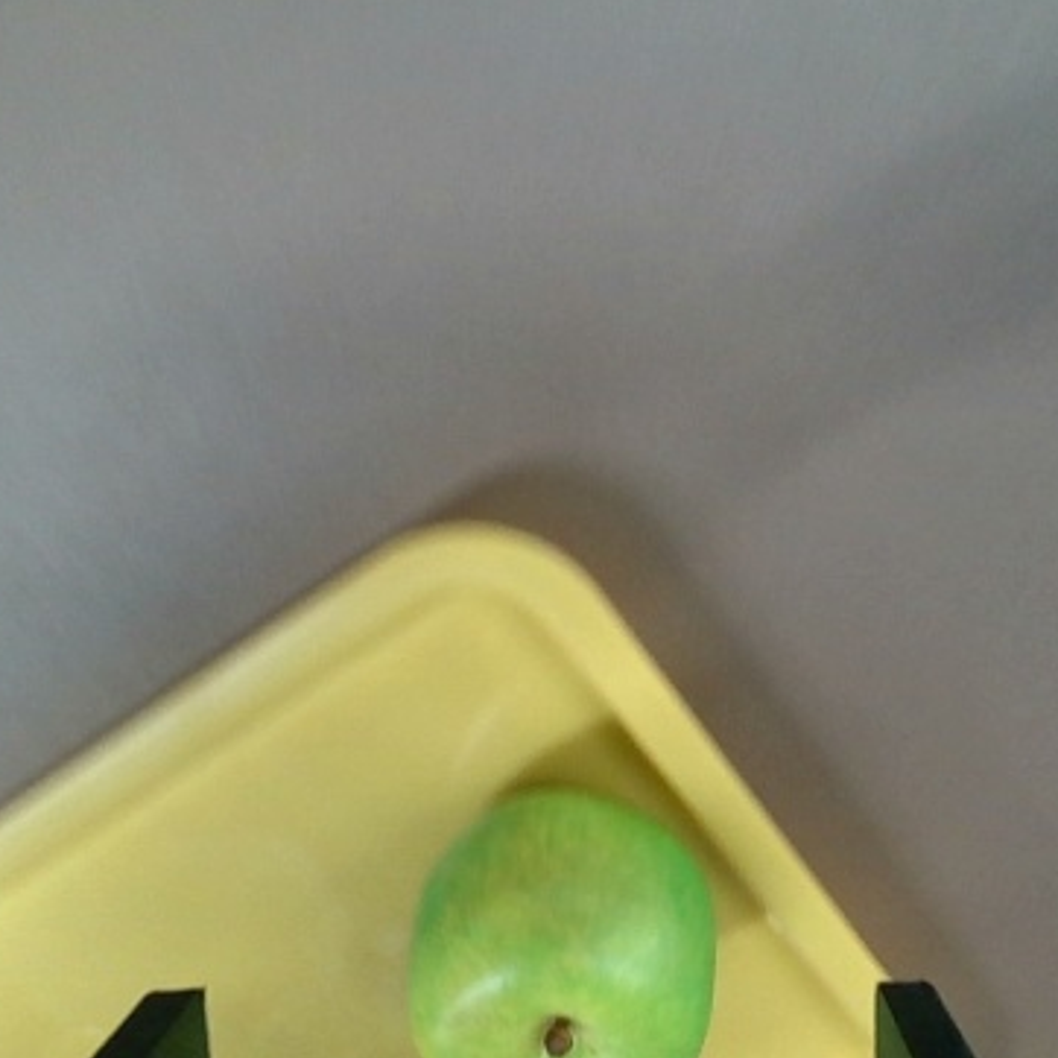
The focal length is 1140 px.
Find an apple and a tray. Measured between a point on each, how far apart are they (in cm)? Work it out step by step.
Apple: at (562, 954), depth ≈ 25.4 cm
Tray: at (244, 840), depth ≈ 31.4 cm
Offset in the image plane ≈ 9.2 cm
Depth offset = 31.4 - 25.4 = 6.0 cm
Distance = √(offset in the image plane² + depth offset²) = √(9.2² + 6.0²) = 11.0 cm
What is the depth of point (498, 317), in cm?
26.6
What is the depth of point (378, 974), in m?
0.34
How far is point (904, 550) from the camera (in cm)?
29.0
